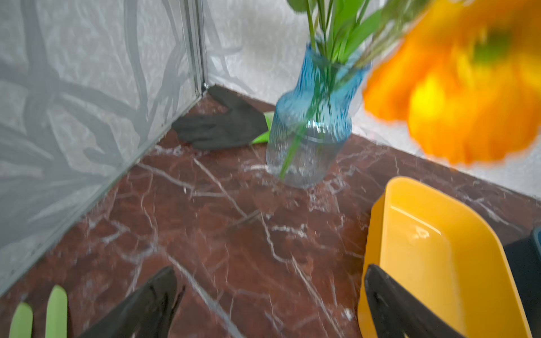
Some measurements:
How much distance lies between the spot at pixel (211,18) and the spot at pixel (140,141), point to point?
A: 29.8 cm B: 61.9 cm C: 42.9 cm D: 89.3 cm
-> A
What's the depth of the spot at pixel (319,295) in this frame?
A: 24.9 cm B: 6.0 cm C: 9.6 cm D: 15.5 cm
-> A
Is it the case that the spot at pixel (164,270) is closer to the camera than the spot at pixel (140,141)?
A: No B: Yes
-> B
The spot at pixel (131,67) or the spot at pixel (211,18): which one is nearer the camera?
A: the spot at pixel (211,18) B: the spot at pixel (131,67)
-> B
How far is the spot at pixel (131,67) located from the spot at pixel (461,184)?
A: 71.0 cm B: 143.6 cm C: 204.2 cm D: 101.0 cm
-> A
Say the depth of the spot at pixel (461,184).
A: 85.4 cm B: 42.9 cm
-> B
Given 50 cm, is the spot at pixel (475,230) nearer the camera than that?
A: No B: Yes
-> B
